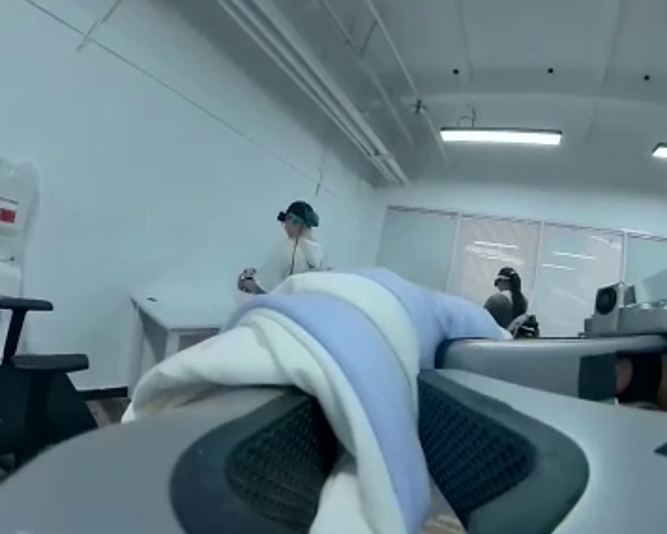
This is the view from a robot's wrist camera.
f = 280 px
> What is the depth value of the point at column 111, row 308?
Approximately 1.57 m.
> Estimate the distance from the camera to the point at column 551, row 169.
Approximately 2.77 m.
> Looking at this photo, would you say the point at column 463, row 199 is nearer to the camera than the point at column 407, row 62? Reply YES or NO.
NO.
> Is the camera more than 2 m away from the point at column 583, row 182? Reply YES or NO.
YES.
> Find the distance between the point at column 587, row 130 and the camera.
Approximately 2.32 m.
> How far off is the point at column 589, row 212 from whoever took this picture?
Approximately 2.51 m.
> how far apart the point at column 407, row 62 and the point at column 589, row 212
Approximately 2.78 m.
